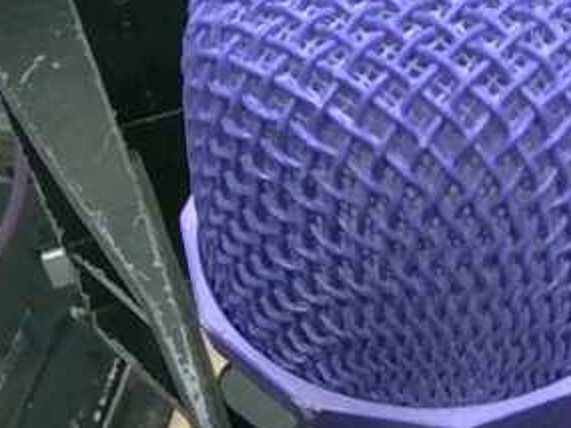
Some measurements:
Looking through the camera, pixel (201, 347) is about 18.1 cm away.
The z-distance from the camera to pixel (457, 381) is 7.0 cm.
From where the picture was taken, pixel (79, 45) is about 19.0 cm away.
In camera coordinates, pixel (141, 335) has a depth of 21.9 cm.
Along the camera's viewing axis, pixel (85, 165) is 18.8 cm out.
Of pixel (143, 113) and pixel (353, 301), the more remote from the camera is pixel (143, 113).
